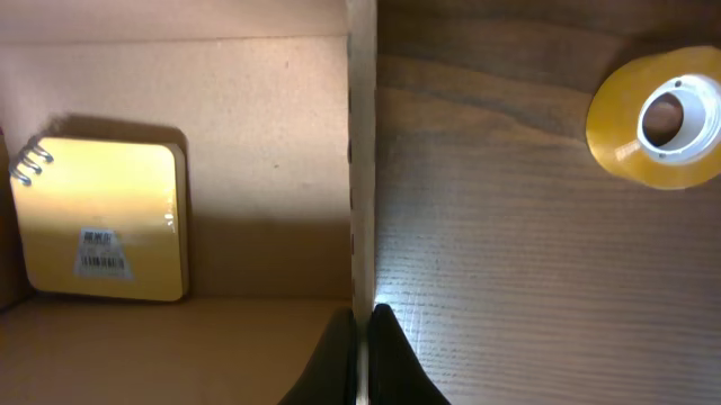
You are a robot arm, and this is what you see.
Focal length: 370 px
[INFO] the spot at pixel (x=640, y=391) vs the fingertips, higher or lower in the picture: lower
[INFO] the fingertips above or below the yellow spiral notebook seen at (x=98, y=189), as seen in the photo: below
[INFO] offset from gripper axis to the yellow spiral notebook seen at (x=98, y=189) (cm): 12.0 left and 0.6 up
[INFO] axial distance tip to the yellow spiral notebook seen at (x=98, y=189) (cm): 8.2
